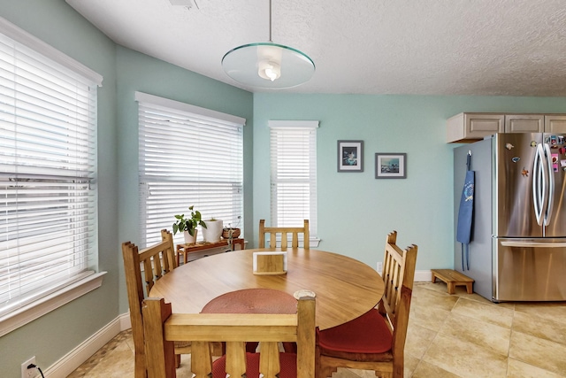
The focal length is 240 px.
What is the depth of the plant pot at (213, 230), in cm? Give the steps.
Edges: (212, 219), (212, 242)
Physical span ≈ 23.4 cm
Apparent span = 242 - 219 = 23 px
Distance = focal length × physical span / apparent span = 240 × 23.4 / 23 = 244.2 cm
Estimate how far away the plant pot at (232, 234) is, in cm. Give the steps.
Edges: (221, 233), (240, 233)
Physical span ≈ 20.3 cm
Apparent span = 240 - 221 = 19 px
Distance = focal length × physical span / apparent span = 240 × 20.3 / 19 = 256.4 cm
